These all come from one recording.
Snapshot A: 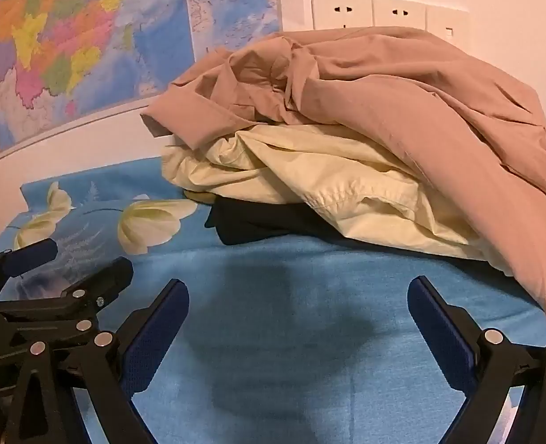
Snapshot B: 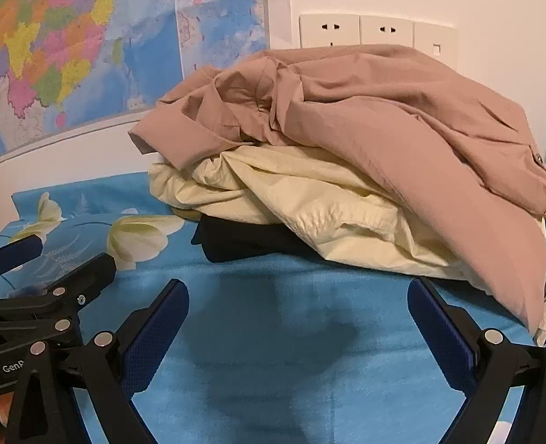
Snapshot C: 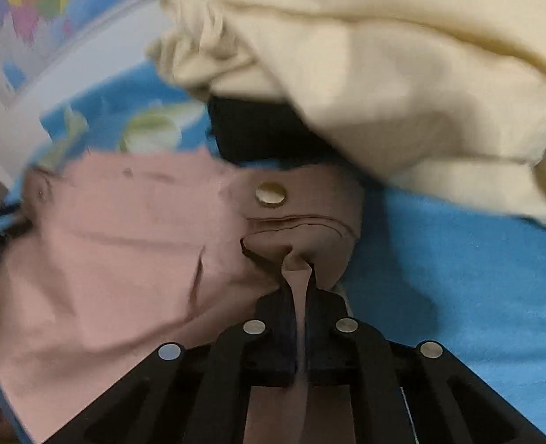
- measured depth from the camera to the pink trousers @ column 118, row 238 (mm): 181
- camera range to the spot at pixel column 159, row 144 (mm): 279
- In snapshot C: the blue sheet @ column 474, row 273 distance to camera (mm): 138
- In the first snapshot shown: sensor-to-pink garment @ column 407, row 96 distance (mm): 182
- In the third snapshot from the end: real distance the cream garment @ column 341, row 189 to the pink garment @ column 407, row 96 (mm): 96
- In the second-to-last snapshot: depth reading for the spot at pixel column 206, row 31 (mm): 316
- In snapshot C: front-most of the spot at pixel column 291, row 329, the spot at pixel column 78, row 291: spot at pixel column 291, row 329
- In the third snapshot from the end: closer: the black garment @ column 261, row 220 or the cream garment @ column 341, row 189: cream garment
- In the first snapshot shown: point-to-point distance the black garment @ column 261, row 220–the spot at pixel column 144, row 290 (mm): 154
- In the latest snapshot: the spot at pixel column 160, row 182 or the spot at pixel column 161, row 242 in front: spot at pixel column 161, row 242
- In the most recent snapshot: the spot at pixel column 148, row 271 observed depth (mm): 162
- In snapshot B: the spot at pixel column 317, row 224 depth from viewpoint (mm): 209
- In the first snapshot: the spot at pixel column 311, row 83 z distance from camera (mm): 223
